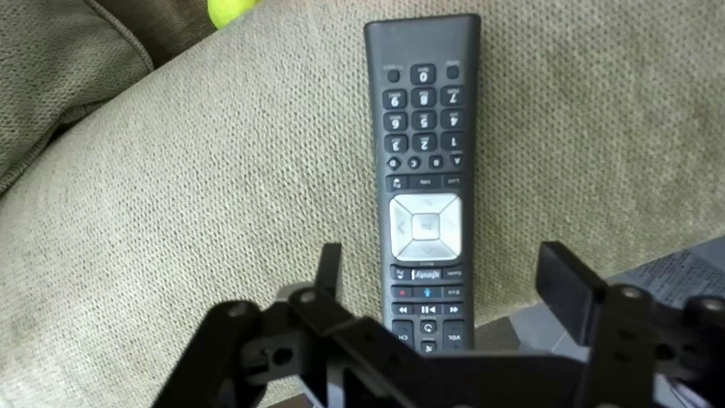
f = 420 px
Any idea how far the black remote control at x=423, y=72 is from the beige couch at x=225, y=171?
0.122 m
